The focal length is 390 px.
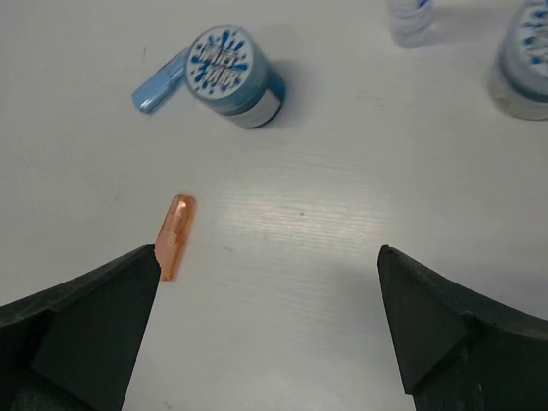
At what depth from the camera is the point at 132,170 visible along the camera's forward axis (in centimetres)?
40.3

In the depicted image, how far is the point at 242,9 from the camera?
37.8cm

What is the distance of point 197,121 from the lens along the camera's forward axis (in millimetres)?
382

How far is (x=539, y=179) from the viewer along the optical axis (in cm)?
27.5

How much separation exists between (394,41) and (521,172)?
14.5 centimetres

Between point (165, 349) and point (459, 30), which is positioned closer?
point (459, 30)

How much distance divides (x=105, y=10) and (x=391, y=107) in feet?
1.136

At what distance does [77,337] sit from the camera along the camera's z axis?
93 millimetres

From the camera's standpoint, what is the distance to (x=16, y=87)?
47.9 centimetres

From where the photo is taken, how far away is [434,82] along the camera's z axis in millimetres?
308

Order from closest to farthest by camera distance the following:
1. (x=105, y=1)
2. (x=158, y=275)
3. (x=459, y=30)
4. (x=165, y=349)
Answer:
(x=158, y=275)
(x=459, y=30)
(x=165, y=349)
(x=105, y=1)

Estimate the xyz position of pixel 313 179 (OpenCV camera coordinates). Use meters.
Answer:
(0.034, -0.022, 0.335)

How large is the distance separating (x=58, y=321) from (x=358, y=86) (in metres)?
0.301

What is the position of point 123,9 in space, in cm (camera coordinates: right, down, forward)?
(-16.9, -22.0, 43.2)

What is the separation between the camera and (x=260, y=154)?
1.164ft

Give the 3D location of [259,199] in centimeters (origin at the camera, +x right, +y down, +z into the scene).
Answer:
(-1.3, -0.5, 35.0)

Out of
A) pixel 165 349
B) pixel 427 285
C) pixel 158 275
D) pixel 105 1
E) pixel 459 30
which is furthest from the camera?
pixel 105 1

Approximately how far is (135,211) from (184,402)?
0.191m

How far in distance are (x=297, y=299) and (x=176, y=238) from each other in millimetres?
128

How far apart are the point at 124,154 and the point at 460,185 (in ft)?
1.071

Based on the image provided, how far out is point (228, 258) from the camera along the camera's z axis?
0.355 metres

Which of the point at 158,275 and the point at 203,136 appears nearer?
the point at 158,275
